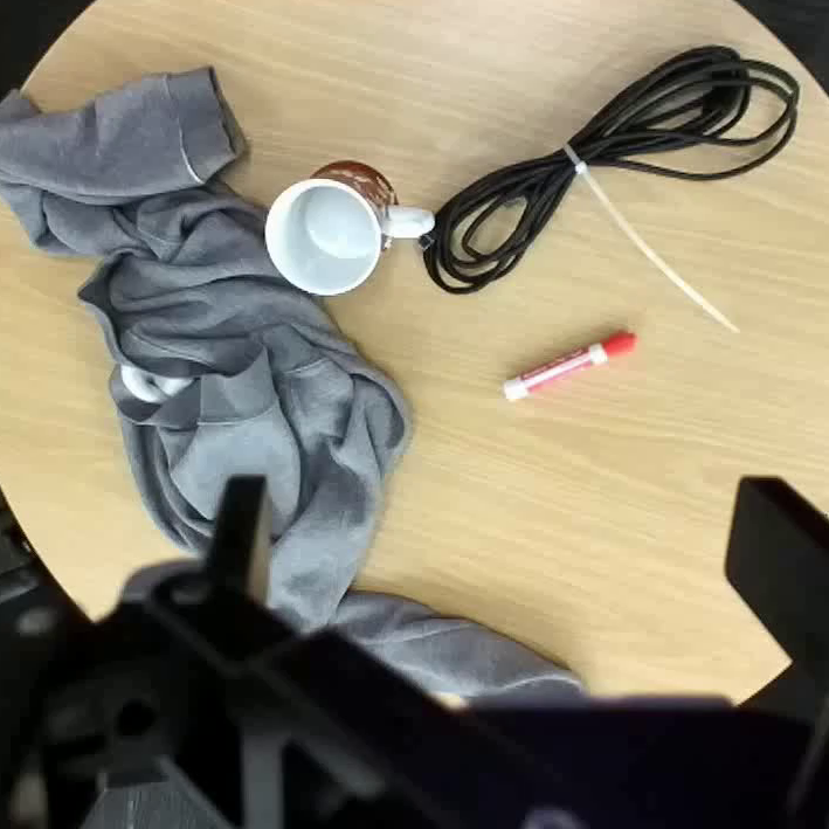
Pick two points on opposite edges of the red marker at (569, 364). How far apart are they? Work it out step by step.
Physical span ≈ 11.9 cm
Edges: (504, 393), (635, 337)
Span in pixels = √((635 − 504)² + (393 − 337)²) = 142 px
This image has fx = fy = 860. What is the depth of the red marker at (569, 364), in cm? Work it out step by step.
Depth = focal length × physical span ÷ span in pixels = 860 × 11.9 ÷ 142 = 72.1 cm
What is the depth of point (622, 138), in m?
0.650
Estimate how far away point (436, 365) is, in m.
0.792
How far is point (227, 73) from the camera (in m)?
0.731
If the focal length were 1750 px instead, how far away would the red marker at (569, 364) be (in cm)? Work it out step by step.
Depth = focal length × physical span ÷ span in pixels = 1750 × 11.9 ÷ 142 = 146.7 cm
